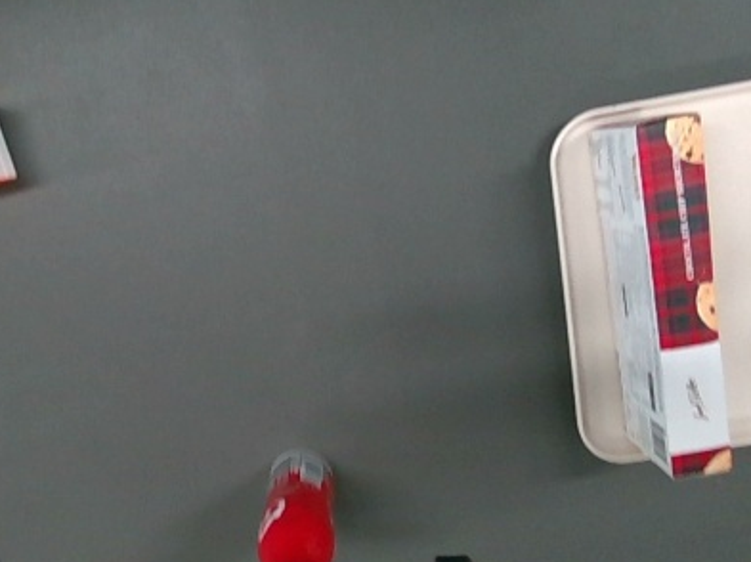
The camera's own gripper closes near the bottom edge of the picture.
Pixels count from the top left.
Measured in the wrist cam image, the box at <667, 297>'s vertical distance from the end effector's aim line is 1.8 centimeters up.
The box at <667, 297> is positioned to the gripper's right.
